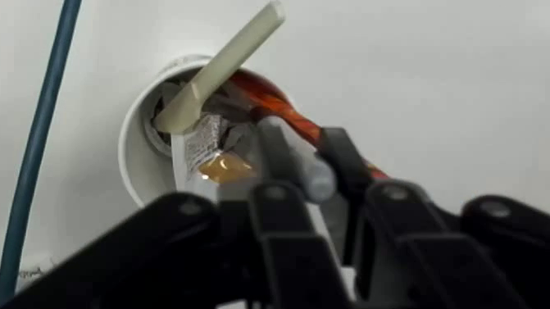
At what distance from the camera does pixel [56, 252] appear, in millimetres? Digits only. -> 397
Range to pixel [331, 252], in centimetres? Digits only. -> 10.3
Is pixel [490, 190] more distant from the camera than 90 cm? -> nope
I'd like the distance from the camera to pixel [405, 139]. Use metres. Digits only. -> 0.425
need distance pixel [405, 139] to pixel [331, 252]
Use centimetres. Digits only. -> 33.2
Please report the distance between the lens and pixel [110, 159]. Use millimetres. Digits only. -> 385
